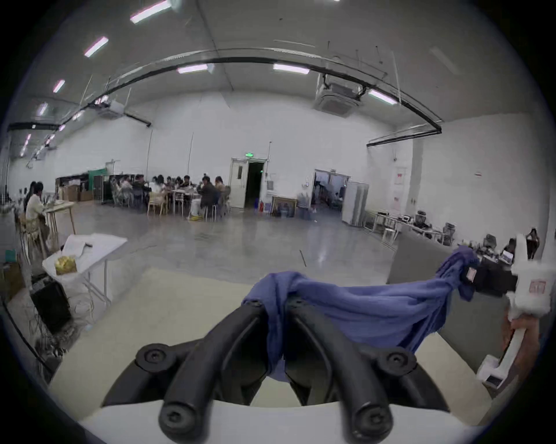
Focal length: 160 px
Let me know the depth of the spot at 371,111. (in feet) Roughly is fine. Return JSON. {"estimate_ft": 19}
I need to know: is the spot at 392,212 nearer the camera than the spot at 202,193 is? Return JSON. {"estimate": false}
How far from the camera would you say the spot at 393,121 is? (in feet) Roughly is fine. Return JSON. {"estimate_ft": 19}
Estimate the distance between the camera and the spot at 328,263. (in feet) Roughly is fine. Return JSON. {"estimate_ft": 9}
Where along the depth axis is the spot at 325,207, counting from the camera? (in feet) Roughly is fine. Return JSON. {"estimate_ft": 26}
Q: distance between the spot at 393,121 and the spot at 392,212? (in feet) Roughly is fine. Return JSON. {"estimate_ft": 15}
